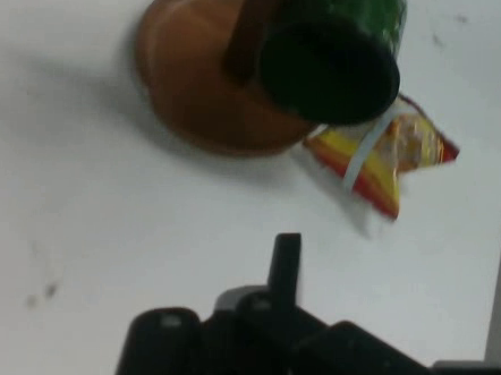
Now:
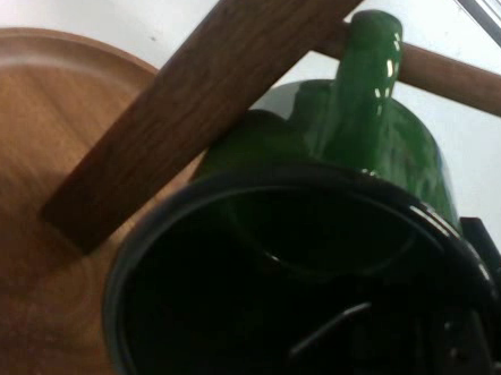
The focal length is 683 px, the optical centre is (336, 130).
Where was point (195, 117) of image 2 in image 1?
[267, 6]
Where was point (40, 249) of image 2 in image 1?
[227, 82]
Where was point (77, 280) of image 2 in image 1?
[247, 92]
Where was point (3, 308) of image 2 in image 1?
[221, 109]
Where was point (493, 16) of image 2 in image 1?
out of view
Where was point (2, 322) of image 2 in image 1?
[223, 114]
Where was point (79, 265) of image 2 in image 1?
[246, 86]
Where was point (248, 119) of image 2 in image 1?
[288, 1]
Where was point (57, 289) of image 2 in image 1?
[240, 97]
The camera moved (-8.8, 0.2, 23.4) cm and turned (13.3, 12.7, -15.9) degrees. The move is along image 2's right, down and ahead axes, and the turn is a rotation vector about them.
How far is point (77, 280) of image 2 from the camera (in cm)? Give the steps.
Match in image 1: (247, 92)
Lens distortion: small
With the camera's turn undone = (247, 92) rotated by (-13.3, -12.7, 15.9) degrees = (78, 206)
Parallax in y = 206 − 280 = -74 px
Pixels from centre = 206 − 130 = 76 px
Depth = (focal length × move down − pixels from centre × move ahead) / parallax = (683 × 0.2 − 76 × 23.4) / (-74) = (136.6 − 1778.4) / (-74) = -1641.8 / (-74) = 22.2 cm
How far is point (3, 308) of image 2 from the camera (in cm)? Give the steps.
Match in image 1: (221, 109)
Lens distortion: too large to triangulate
Depth by eye ≈ 20.9 cm
